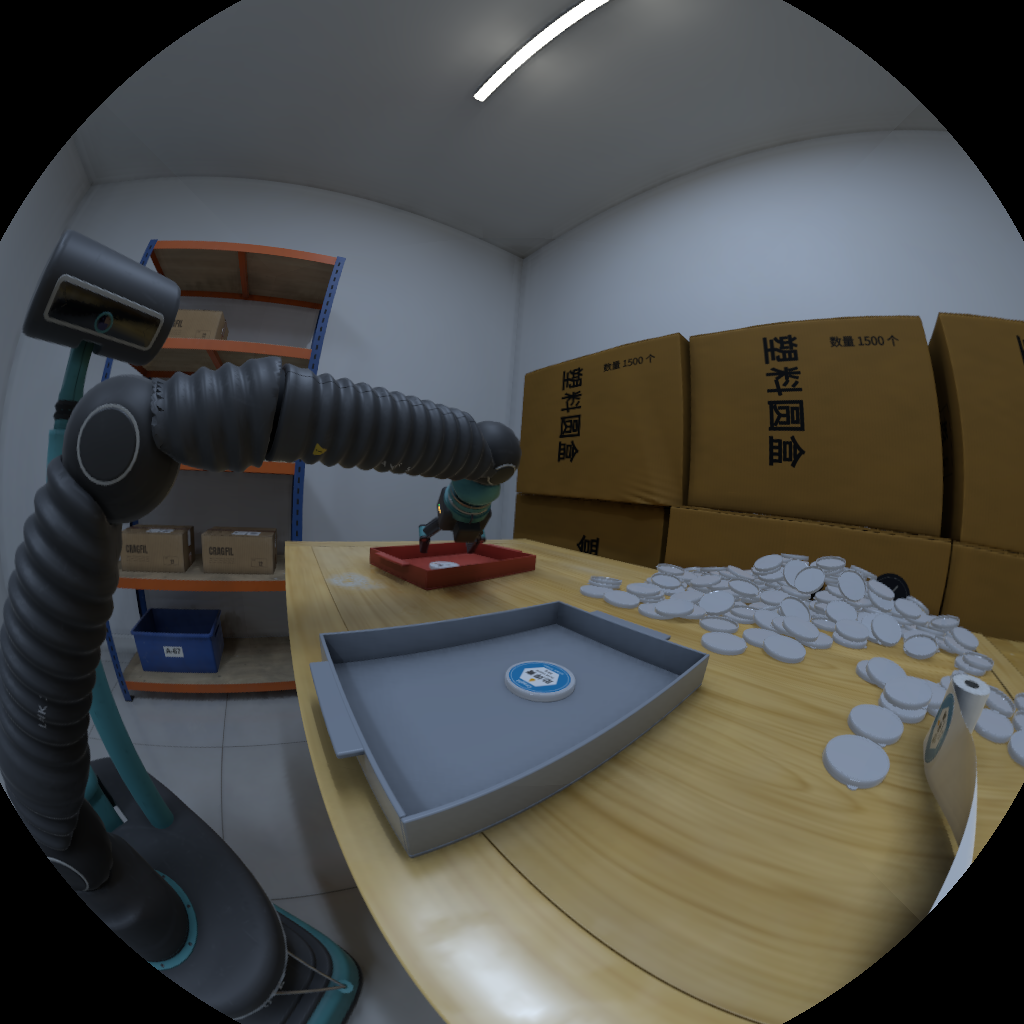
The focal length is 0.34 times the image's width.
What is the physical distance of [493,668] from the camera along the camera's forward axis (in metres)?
0.264

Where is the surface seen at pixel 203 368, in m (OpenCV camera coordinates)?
(-0.217, -0.101, 0.163)

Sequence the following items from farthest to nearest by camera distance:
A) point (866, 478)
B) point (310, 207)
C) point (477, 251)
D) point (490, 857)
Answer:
point (477, 251)
point (310, 207)
point (866, 478)
point (490, 857)

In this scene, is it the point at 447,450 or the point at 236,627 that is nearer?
the point at 447,450

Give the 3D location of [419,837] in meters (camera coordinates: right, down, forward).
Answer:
(-0.035, 0.123, 0.087)

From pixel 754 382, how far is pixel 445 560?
2.532 feet

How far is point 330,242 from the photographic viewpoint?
1.312 m

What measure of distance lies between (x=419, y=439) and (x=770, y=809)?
14.53 inches

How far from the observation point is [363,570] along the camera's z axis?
0.533m

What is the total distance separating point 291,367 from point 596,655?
0.355 meters

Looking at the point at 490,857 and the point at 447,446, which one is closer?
the point at 490,857

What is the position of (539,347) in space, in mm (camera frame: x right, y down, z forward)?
(164, -981, 1921)

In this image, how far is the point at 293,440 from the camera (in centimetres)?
22.1

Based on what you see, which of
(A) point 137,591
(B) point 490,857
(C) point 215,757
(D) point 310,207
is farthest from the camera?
(D) point 310,207

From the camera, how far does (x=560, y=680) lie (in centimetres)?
24.0

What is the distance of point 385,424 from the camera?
273 mm

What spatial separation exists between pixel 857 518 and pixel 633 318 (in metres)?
1.322

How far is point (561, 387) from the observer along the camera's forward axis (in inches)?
41.55

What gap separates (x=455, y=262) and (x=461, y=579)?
2102mm

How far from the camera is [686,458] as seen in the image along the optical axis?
75.8cm

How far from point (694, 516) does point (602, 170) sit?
5.948ft

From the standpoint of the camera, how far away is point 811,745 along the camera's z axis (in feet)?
0.432
